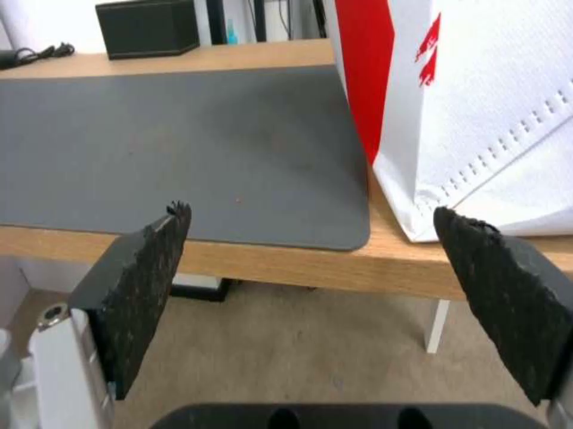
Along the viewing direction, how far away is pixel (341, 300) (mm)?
1212 mm
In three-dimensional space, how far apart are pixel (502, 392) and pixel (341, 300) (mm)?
577 mm
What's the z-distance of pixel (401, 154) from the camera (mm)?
190 mm
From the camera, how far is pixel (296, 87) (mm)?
460 mm
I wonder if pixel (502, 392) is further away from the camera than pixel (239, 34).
no
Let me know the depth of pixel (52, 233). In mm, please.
252 mm
